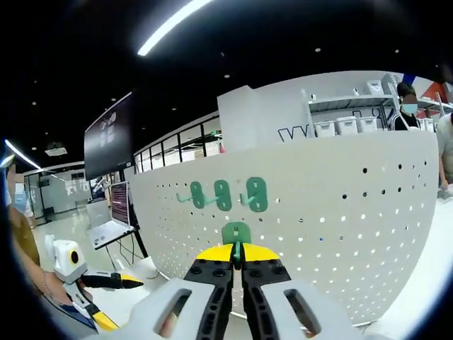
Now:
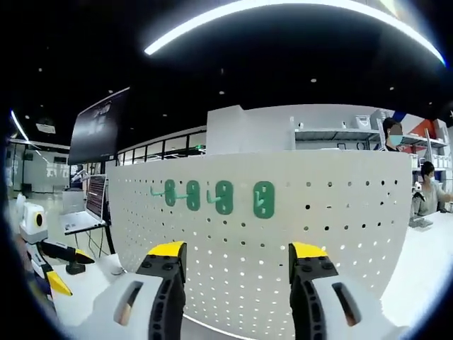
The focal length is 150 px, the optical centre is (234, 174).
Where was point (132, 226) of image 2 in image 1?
[163, 230]
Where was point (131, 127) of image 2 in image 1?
[142, 127]
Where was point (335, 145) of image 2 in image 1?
[350, 113]
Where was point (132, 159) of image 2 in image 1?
[149, 158]
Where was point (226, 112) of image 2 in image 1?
[235, 95]
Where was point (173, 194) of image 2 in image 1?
[202, 195]
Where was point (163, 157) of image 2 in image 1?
[180, 149]
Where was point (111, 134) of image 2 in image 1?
[123, 141]
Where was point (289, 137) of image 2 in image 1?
[304, 109]
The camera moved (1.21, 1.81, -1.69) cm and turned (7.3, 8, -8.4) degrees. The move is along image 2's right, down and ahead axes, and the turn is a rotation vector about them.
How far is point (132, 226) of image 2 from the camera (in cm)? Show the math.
In image 1: (163, 230)
Lens distortion: too large to triangulate
Depth by eye: about 29.1 cm
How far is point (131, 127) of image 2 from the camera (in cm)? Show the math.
In image 1: (142, 127)
Lens distortion: too large to triangulate
Depth by eye: about 353.3 cm
